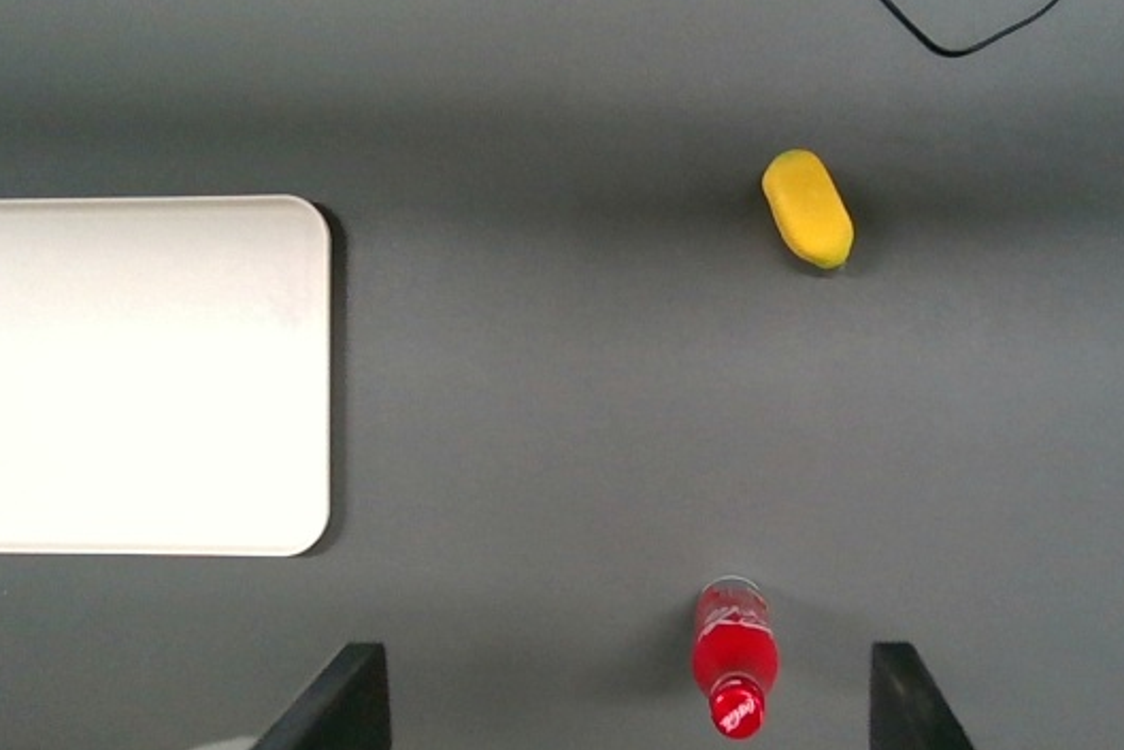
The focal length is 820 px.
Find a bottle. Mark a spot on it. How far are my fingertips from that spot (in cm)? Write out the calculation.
Where the fingertips would meet: at (620, 658), depth ≈ 15.5 cm
Bottle: at (735, 661), depth ≈ 45.1 cm
Forward = object depth − fingertip depth = 45.1 − 15.5 = 29.6 cm
Right of the fingertips ≈ 4.5 cm
Down from the fingertips ≈ 10.4 cm
Straight-line distance = √(forward² + right² + down²) = √(29.6² + 4.5² + 10.4²) = 31.7 cm
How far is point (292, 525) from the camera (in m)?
0.608
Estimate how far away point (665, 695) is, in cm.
59.7
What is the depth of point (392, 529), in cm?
60.7
